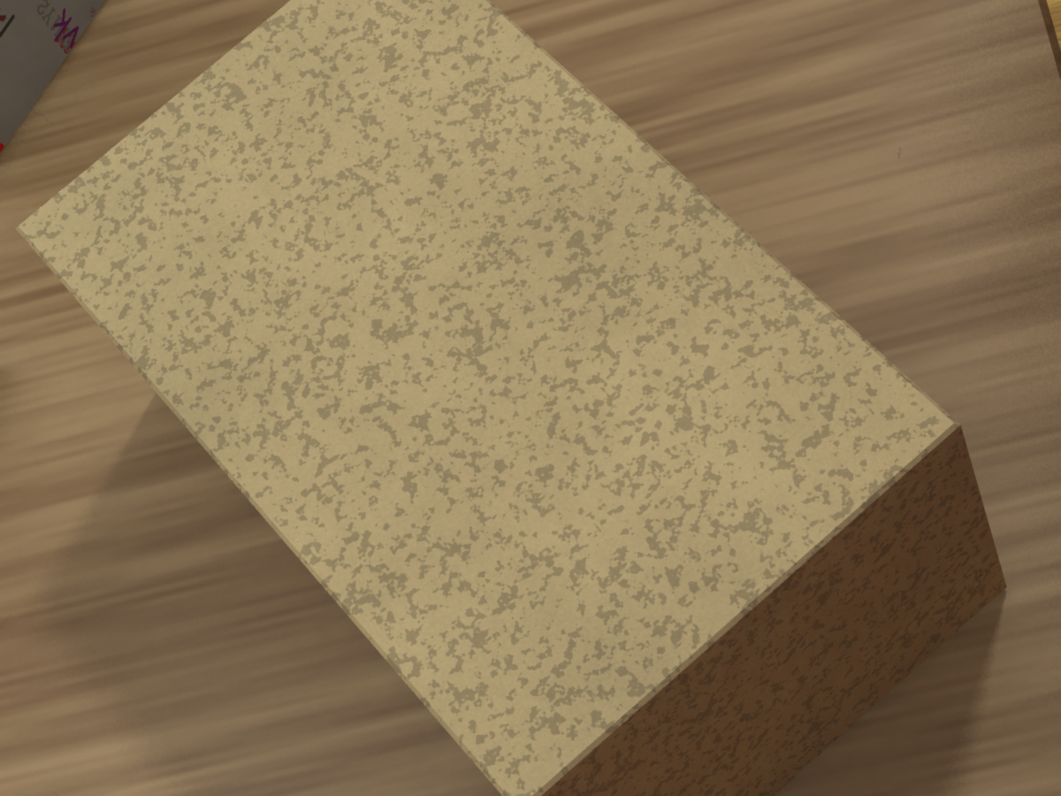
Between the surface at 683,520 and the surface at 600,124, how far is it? 9 centimeters
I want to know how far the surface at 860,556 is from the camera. 48 centimeters
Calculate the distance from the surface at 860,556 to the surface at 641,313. 6 centimeters
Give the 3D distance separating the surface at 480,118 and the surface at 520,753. 14 centimeters
